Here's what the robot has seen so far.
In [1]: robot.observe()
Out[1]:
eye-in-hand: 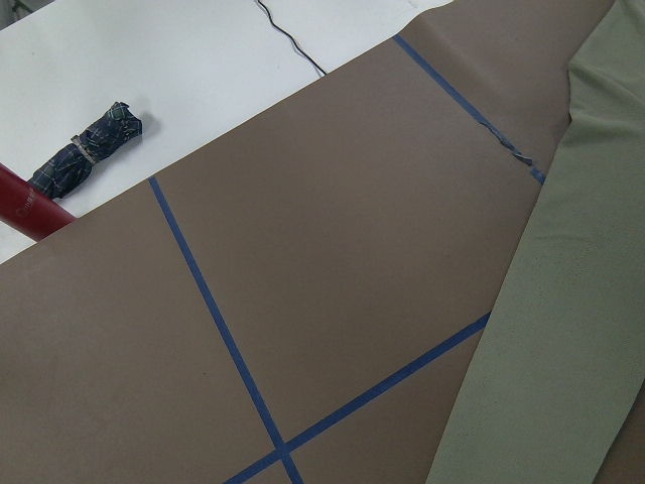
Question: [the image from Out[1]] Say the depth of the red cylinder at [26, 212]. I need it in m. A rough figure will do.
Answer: 0.66 metres

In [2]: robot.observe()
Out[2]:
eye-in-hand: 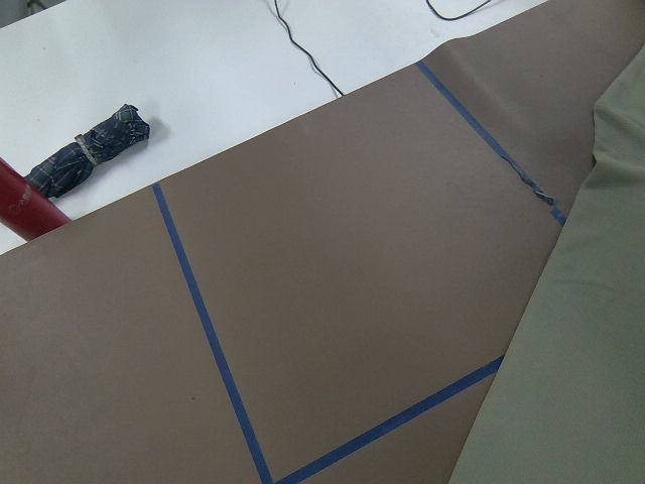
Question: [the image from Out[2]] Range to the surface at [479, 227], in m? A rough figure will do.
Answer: 0.53 metres

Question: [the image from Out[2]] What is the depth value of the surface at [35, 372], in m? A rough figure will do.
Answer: 0.51 metres

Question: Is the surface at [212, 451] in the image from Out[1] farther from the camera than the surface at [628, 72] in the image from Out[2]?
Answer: no

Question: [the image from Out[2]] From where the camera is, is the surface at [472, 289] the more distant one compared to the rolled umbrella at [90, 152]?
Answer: no

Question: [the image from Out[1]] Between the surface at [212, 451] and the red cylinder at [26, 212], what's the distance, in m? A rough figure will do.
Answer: 0.43 metres

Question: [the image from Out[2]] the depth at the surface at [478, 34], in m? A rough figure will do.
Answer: 0.67 metres

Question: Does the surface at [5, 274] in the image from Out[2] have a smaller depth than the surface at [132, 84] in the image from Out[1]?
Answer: yes

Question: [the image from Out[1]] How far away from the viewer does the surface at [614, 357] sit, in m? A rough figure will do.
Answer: 0.45 metres

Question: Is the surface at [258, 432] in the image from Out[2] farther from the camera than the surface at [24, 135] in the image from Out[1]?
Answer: no

